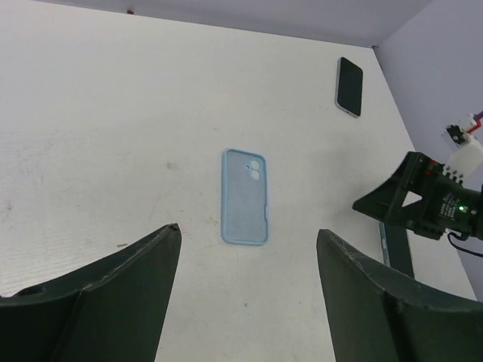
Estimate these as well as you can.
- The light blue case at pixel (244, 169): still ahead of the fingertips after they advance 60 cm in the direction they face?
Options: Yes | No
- No
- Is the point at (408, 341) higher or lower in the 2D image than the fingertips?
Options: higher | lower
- lower
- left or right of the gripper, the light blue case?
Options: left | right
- left
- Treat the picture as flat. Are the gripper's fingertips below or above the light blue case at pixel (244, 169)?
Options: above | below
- below
